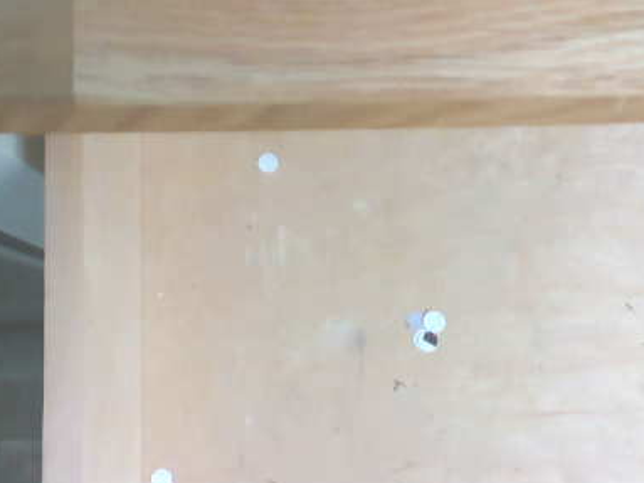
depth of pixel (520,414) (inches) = 15.9
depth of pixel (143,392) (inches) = 16.1
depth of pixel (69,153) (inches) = 13.2
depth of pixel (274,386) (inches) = 16.0
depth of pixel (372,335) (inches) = 16.1
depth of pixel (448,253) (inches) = 16.2
